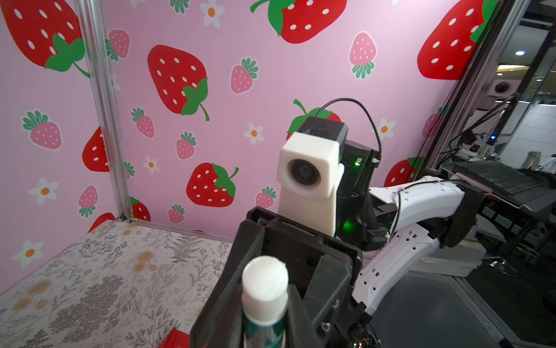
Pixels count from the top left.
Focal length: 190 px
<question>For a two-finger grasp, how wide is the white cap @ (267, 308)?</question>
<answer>~1.5 cm</answer>
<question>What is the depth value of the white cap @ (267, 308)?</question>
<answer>~6.6 cm</answer>
